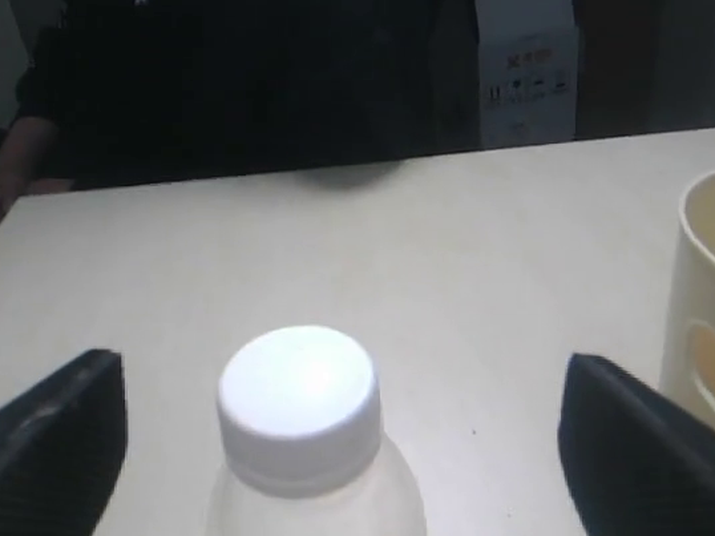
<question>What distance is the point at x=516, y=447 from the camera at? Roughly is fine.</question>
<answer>Approx. 13 inches.</answer>
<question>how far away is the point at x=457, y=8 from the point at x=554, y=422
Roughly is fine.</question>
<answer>Approx. 46 inches.</answer>
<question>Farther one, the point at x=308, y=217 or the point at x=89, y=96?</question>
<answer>The point at x=89, y=96.</answer>
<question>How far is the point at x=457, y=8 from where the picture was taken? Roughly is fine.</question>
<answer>Approx. 52 inches.</answer>
